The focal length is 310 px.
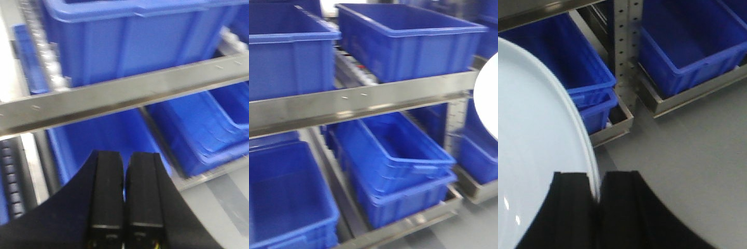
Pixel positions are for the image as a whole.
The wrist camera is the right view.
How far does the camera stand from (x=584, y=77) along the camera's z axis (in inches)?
42.25

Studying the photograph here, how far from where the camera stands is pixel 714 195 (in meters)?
1.152

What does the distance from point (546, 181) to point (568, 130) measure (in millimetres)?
28

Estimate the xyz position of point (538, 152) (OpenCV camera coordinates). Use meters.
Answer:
(-0.041, 0.014, 0.151)

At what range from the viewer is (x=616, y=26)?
0.822 m

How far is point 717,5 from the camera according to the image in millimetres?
1119

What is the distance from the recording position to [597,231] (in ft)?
0.305

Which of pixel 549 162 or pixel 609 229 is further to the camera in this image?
pixel 549 162

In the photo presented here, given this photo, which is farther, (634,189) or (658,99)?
(658,99)

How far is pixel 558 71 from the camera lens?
1103 millimetres

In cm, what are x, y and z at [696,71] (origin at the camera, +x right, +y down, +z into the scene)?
(22.0, -16.0, 96.0)

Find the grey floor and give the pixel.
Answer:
(721, 176)

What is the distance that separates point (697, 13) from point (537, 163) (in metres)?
1.169

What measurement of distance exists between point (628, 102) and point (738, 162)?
0.475 metres

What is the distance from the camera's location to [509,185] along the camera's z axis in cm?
15.4

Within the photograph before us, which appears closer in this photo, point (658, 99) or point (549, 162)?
point (549, 162)

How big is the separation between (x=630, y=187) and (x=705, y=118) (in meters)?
1.293

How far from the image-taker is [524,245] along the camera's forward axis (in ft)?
0.251

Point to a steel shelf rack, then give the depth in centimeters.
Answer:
(628, 37), 85.6 centimeters
